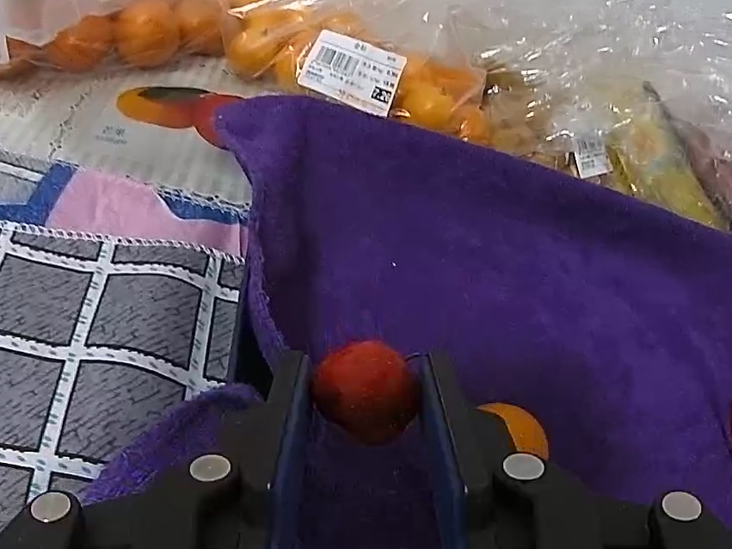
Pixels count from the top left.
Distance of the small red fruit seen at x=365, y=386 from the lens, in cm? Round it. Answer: 11 centimeters
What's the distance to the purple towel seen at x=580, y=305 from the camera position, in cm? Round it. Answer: 24 centimeters
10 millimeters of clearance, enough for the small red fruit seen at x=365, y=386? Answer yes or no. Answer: No
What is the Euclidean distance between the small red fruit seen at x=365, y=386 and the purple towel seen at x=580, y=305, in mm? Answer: 171 millimeters
